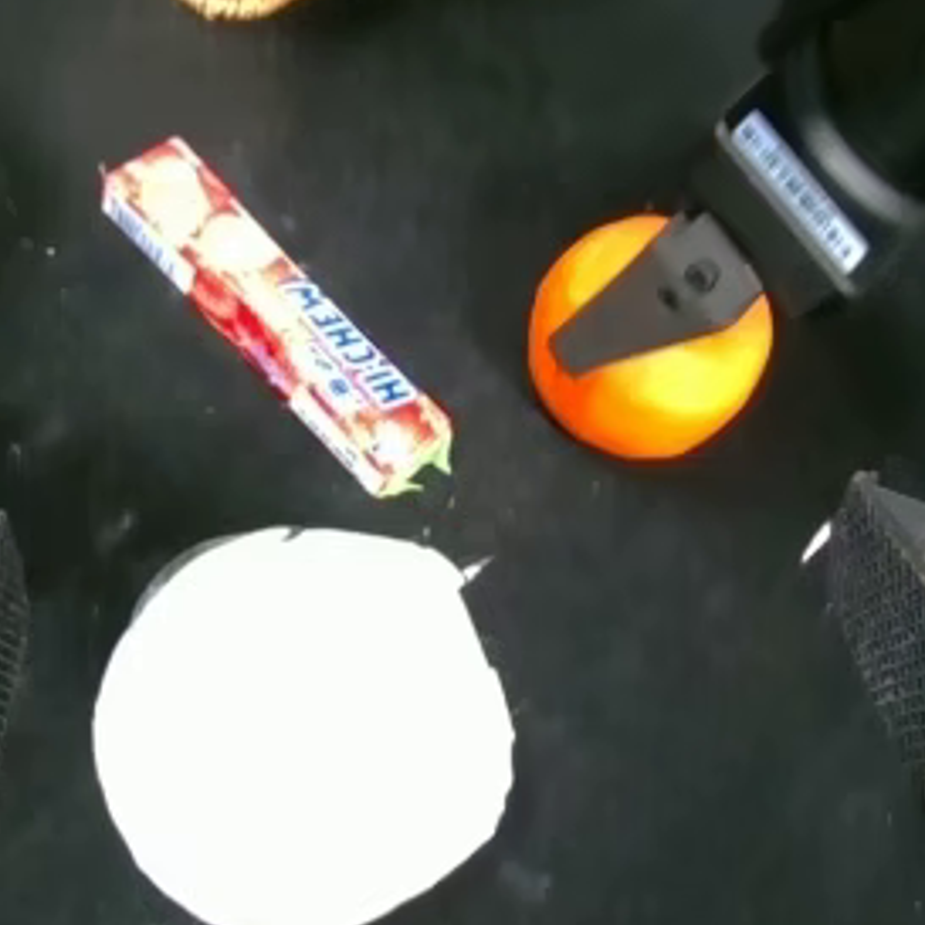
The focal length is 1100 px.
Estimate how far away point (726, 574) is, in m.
0.357
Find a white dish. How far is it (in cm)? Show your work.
Pixel: (303, 730)
Opposite edges: (103, 797), (492, 668)
Span in the image = sqrt((492 - 103)**2 + (797 - 668)**2) = 410 px
Actual span ~ 10.3 cm
Distance from the camera = focal length * actual span / span in the image = 1100 * 10.3 / 410 = 27.6 cm
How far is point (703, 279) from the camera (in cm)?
25.8
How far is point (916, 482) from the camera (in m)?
0.393
